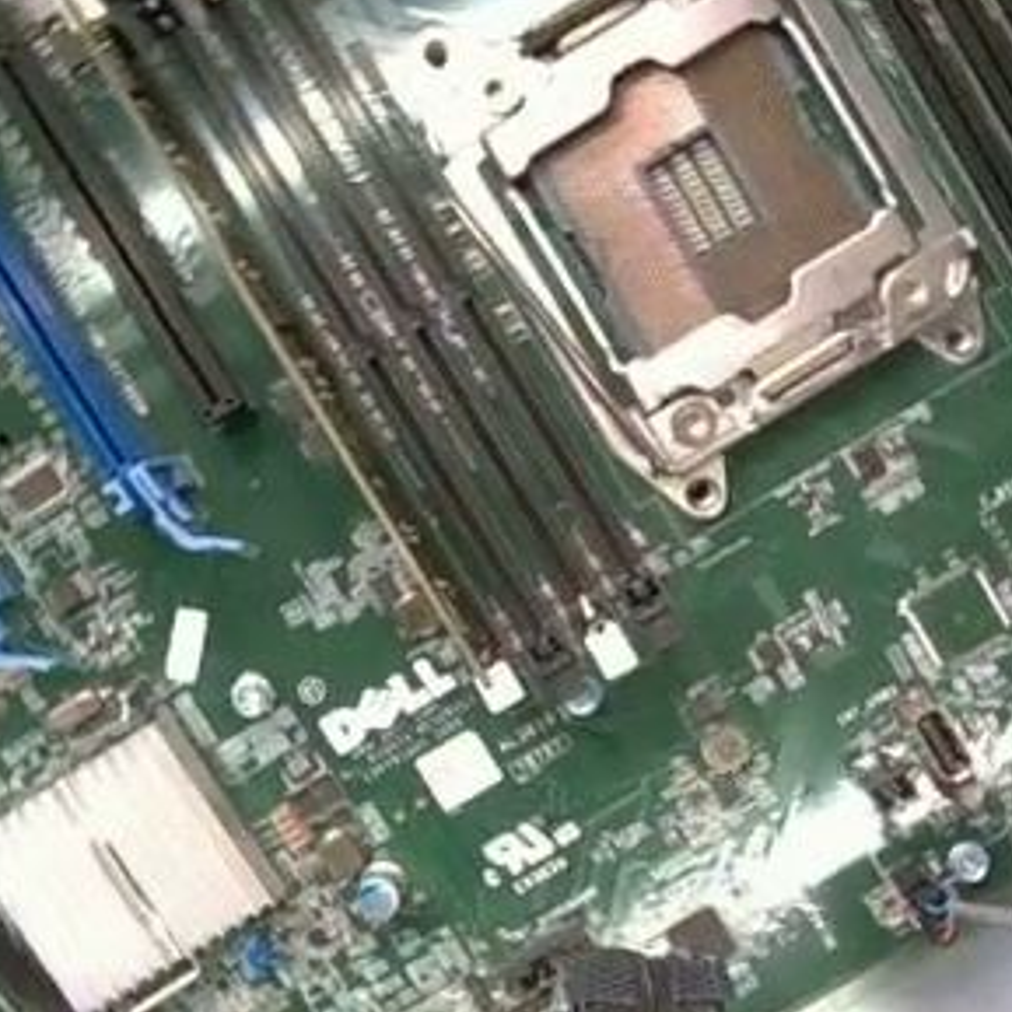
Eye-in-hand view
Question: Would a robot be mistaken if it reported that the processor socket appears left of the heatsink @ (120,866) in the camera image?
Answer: yes

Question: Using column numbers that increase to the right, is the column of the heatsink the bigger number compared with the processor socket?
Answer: no

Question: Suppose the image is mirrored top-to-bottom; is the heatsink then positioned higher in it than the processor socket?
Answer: yes

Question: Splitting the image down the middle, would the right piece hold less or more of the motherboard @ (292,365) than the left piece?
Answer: less

